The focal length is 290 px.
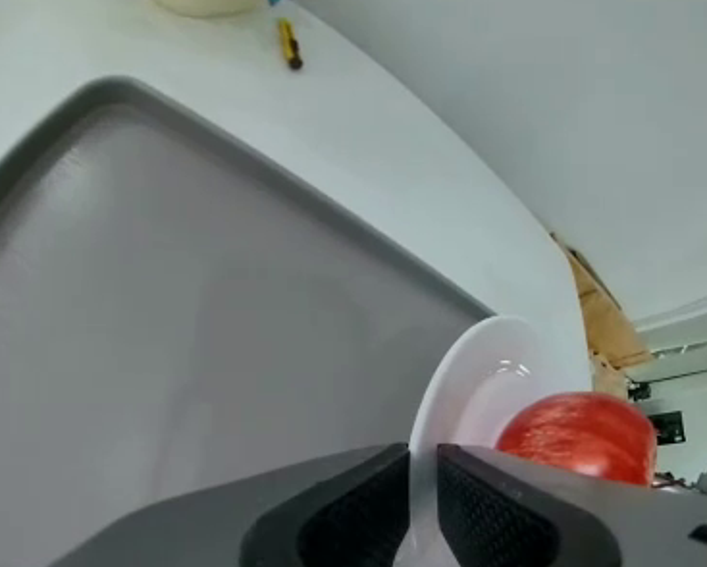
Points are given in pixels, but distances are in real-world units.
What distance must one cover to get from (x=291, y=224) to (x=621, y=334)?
1.653 m

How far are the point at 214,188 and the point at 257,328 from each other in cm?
8.2

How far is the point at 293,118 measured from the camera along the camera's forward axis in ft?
0.780

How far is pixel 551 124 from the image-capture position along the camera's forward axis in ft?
1.474

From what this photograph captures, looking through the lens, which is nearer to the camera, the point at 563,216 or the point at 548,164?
the point at 548,164

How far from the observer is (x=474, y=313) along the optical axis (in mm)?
235

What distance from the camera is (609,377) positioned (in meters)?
1.335

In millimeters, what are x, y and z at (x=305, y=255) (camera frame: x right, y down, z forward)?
(-28, -16, 174)

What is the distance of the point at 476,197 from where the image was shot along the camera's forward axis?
1.212ft

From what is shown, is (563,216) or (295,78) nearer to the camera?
(295,78)

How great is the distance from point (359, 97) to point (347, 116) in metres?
0.047

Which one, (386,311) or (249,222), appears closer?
(249,222)

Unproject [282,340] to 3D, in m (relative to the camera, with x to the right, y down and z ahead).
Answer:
(-0.036, 0.028, 0.146)

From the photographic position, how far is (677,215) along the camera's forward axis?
0.495m

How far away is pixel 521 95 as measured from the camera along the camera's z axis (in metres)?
0.425

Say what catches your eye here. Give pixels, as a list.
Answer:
- plate [472, 382]

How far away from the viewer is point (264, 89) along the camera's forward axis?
23.2cm

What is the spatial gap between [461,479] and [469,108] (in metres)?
0.588
